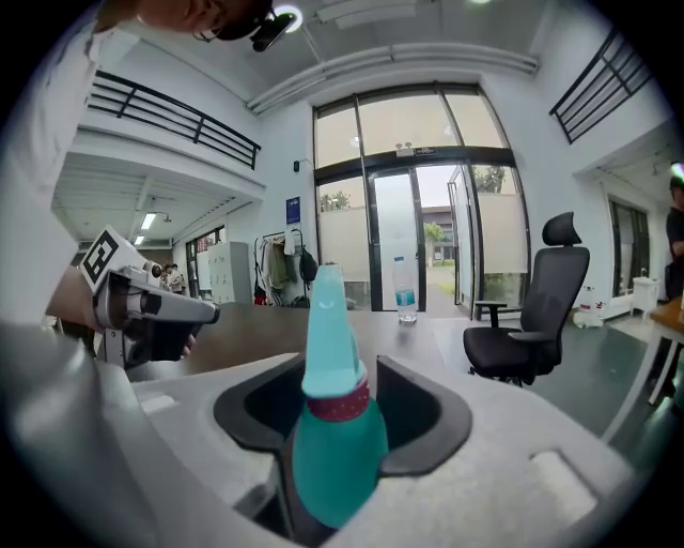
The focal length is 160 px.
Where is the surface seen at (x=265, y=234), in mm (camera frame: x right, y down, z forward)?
(-1478, -780, 2812)

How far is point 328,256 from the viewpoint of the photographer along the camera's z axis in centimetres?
277.7

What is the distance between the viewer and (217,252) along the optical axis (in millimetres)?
2749

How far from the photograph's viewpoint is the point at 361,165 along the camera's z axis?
2341 mm

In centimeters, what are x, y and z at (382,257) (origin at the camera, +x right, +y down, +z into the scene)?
(58.4, -29.9, 247.7)

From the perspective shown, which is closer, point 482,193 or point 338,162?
point 482,193

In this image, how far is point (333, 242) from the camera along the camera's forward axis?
2.717m

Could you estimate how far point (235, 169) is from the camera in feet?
6.690

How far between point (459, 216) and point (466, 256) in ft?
2.176

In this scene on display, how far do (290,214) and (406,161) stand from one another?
2.076m

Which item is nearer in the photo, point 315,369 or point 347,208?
point 315,369

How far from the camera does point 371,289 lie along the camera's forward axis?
256.6 cm

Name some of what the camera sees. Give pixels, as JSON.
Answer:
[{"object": "water bottle", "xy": [405, 290]}]

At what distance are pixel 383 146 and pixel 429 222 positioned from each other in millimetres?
1481

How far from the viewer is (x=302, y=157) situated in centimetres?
243.7

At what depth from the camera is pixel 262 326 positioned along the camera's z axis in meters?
0.555

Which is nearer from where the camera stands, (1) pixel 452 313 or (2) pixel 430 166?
(2) pixel 430 166

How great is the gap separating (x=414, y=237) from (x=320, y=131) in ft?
9.063
